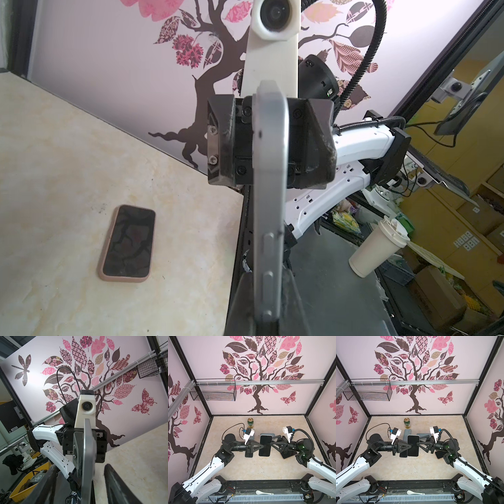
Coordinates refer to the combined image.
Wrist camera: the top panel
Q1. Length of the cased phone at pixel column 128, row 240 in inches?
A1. Roughly 5.6 inches at its longest.

